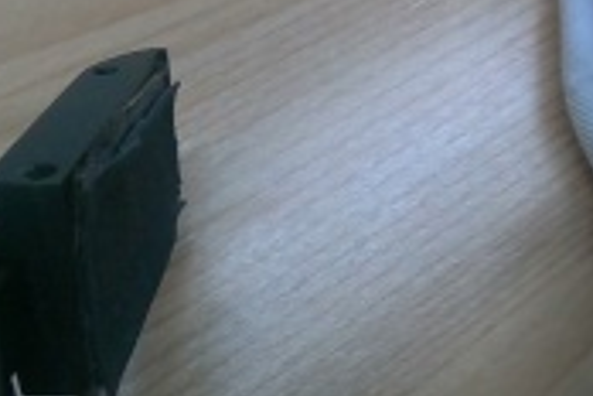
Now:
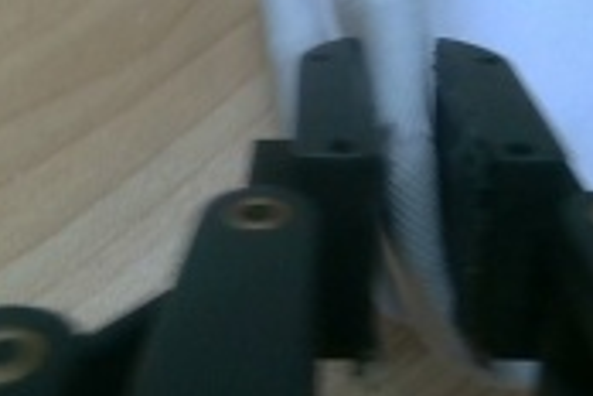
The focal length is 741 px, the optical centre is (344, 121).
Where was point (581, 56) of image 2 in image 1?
out of view
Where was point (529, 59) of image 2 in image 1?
out of view
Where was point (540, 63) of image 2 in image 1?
out of view
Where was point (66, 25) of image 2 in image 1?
out of view
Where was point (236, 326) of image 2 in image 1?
on the gripper
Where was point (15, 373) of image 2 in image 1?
on the gripper
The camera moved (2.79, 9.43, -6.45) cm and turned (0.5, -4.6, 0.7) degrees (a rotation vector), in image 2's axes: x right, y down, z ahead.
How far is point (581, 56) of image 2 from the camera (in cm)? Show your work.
In image 1: out of view, so can't triangulate
Depth by eye: about 13.4 cm
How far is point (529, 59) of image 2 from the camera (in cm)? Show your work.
In image 1: out of view, so can't triangulate
Depth by eye: about 13.3 cm
